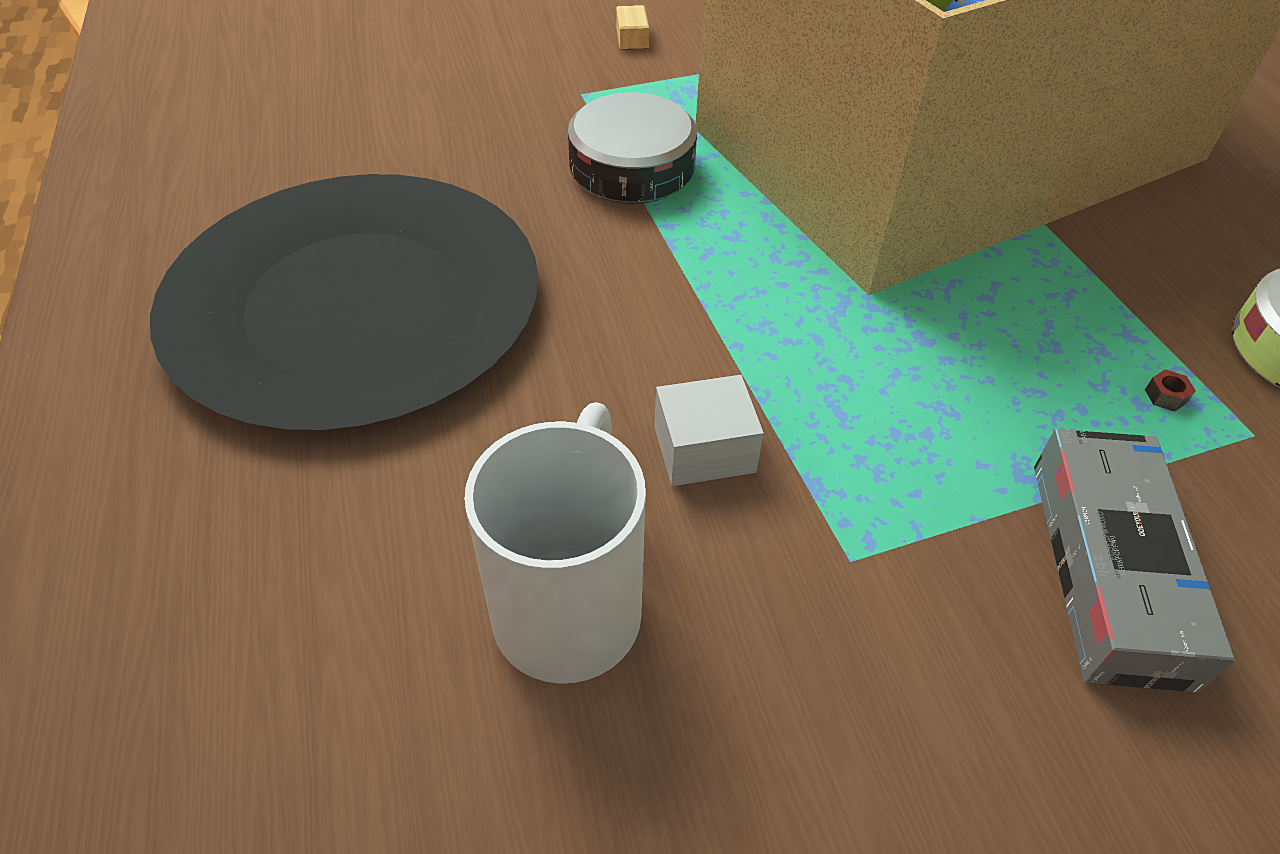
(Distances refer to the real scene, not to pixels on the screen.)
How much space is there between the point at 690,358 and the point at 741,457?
86 mm

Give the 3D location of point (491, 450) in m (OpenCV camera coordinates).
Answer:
(-0.057, 0.009, 0.361)

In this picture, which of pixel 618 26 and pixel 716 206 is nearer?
pixel 716 206

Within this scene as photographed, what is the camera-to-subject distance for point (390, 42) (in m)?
0.746

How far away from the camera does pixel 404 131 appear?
0.666 meters

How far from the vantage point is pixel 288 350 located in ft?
1.703

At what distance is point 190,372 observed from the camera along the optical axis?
1.620 feet

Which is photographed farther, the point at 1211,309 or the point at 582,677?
the point at 1211,309

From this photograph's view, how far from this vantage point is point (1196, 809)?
370 millimetres

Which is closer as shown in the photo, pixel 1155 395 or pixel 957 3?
pixel 1155 395

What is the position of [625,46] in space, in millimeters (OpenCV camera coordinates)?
(-11, -301, 741)

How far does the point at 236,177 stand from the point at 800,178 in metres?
0.373

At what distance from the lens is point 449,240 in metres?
0.577

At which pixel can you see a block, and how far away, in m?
[632, 27], 0.730 m

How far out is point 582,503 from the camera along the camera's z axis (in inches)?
16.05

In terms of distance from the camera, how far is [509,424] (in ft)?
1.616

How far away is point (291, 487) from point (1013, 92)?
1.397 feet

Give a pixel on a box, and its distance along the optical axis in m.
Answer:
(1129,564), 0.405 m

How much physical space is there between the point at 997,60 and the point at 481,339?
0.303 meters
